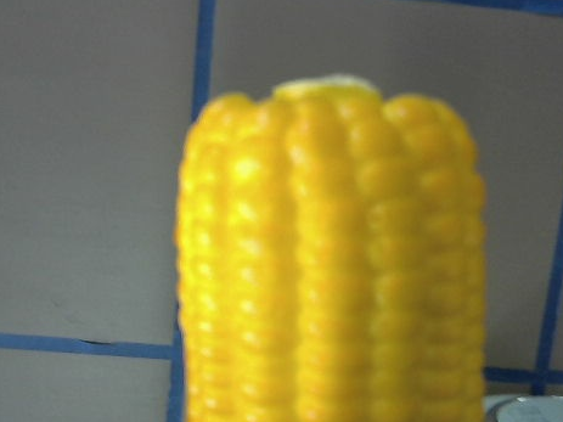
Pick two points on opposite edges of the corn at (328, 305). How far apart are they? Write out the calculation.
True size ≈ 5.0 cm
Edges: (180, 305), (483, 305)
Apparent size = 483 − 180 = 303 px
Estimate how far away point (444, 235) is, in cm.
8.7
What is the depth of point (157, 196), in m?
0.343
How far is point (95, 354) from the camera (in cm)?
35.5
